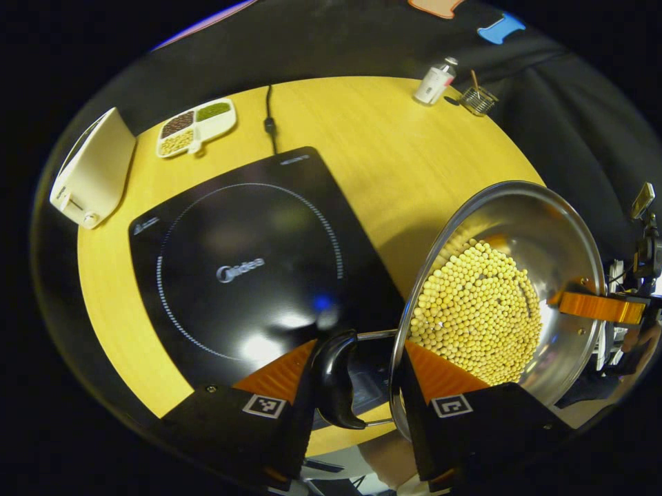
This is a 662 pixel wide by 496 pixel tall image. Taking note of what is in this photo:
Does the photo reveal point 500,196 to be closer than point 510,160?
Yes

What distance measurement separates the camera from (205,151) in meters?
0.183

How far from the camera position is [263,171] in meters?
0.181

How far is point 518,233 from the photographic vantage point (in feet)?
0.507

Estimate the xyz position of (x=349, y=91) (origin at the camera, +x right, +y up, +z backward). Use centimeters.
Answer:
(1.6, 25.3, -23.7)

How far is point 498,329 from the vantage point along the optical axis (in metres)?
0.157

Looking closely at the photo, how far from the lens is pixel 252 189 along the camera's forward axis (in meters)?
0.175

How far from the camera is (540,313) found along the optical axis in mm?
157

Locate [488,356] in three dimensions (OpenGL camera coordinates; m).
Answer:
(0.151, -0.123, -0.150)

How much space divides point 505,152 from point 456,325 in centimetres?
34.5

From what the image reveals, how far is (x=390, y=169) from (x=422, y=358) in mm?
189

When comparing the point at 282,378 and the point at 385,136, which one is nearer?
the point at 282,378

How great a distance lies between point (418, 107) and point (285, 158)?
0.231m

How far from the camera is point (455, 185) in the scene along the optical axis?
8.19 inches

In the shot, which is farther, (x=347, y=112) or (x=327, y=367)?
(x=347, y=112)

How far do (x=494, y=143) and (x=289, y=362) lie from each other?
1.427 ft

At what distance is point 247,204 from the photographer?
0.559 feet

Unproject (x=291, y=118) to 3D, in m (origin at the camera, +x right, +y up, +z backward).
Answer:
(-0.050, 0.165, -0.207)

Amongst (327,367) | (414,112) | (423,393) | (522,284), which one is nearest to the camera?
(423,393)

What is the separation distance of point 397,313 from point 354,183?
0.132 meters

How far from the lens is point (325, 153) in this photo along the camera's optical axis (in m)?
0.196

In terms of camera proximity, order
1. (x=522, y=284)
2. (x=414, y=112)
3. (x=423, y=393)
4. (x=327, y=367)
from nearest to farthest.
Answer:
(x=423, y=393) → (x=327, y=367) → (x=522, y=284) → (x=414, y=112)
